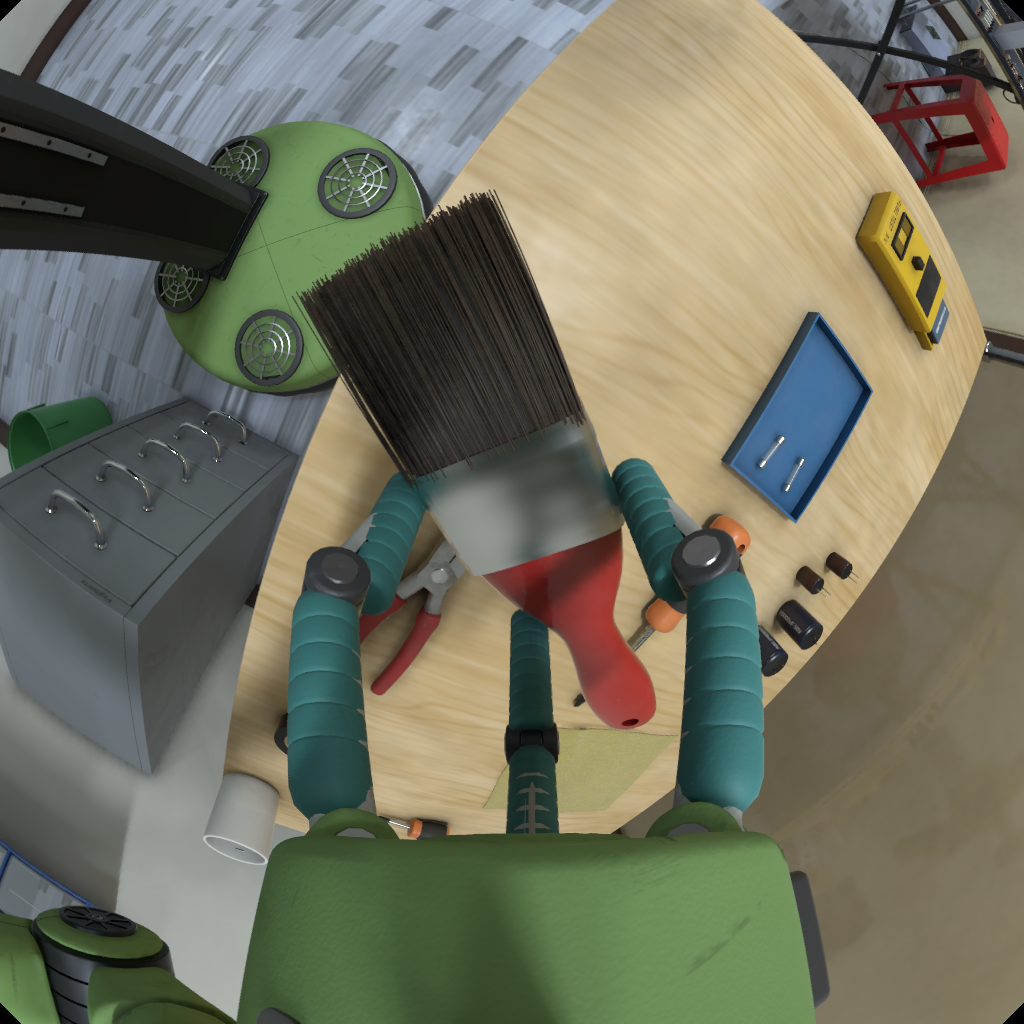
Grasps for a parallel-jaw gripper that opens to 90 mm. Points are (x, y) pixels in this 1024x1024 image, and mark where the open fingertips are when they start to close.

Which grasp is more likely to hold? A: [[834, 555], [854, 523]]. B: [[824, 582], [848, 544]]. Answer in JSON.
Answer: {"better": "B", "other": "finger_hits_object"}

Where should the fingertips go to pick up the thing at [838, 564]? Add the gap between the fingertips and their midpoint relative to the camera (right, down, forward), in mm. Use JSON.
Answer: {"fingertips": [[824, 577], [844, 545]], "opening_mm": 39, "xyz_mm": [320, 49, 339]}

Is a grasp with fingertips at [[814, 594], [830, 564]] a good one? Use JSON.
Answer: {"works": false, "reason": "misses"}

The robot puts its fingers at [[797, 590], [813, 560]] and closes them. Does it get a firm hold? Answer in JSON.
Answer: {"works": true}

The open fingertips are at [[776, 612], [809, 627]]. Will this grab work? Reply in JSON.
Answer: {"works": true}

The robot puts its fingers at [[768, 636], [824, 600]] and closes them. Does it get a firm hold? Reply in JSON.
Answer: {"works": false, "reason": "blocked"}

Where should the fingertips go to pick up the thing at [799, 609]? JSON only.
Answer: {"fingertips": [[780, 640], [805, 597]]}

